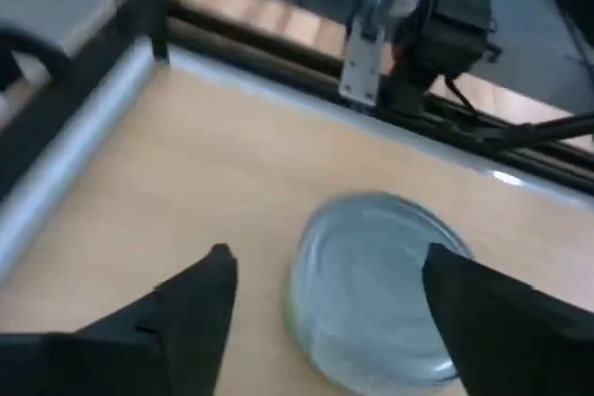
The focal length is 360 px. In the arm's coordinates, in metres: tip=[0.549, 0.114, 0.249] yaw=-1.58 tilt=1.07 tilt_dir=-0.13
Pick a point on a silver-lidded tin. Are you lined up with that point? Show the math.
Silver-lidded tin: pixel (364, 331)
Where the gripper would land, going straight down: (302, 312)
Error right in the image ≈ 0.022 m
Error up in the image ≈ -0.008 m
Image right, in the arm's axes = (cos(yaw), sin(yaw)) = (cos(-1.58), sin(-1.58)) = (-0.009, -1.000)
Image up, in the arm's axes = (-sin(yaw), cos(yaw)) = (1.000, -0.009)
Move = error right · image right + error up · image up = 0.022 · (-0.009, -1.000) + (-0.008) · (1.000, -0.009) = (-0.008, -0.022) m
Target = tip + move = (0.549, 0.114) + (-0.008, -0.022) = (0.541, 0.092) m
Distance to move = √((-0.008)² + (-0.022)²) = 0.023 m
Lined up (within 0.02 m)? 0.023 ≥ 0.02, so no
